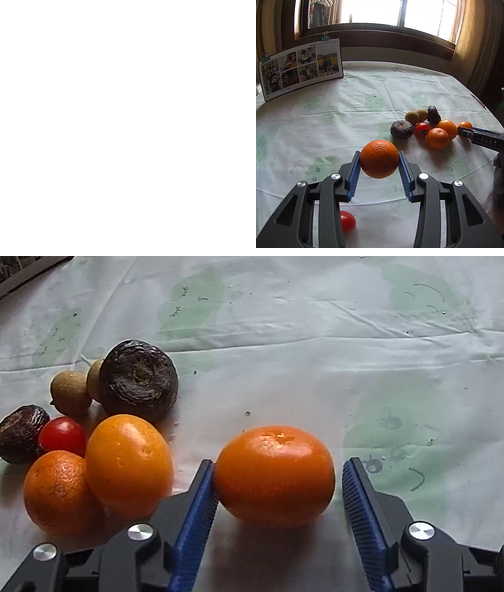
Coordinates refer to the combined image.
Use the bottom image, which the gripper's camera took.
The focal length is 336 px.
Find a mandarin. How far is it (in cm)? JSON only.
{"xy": [275, 474], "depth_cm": 10.2}
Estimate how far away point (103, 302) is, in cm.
24.5
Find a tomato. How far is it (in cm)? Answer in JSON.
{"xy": [63, 435], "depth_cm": 14.0}
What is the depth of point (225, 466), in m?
0.109
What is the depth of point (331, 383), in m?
0.157
